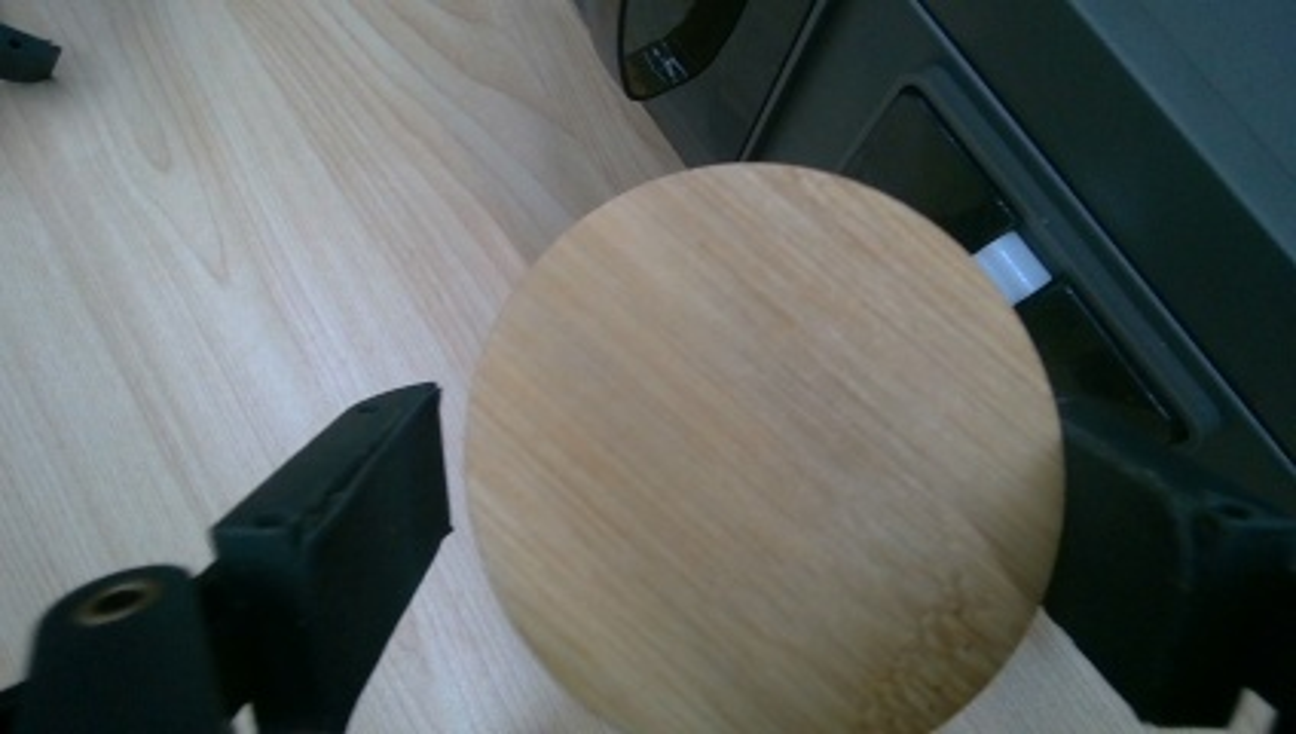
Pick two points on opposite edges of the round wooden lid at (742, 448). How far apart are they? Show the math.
True span: about 6.0 cm
Edges: (466, 448), (1062, 448)
Apparent span = 1062 - 466 = 596 px
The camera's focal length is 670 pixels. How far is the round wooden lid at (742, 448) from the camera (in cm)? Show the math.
Depth = focal length * true span / apparent span = 670 * 6.0 / 596 = 6.7 cm
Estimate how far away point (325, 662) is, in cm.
6.4
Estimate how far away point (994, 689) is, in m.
0.22
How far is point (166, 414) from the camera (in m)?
0.22
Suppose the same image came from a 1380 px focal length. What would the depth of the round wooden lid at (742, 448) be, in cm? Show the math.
Depth = focal length * true span / apparent span = 1380 * 6.0 / 596 = 13.9 cm
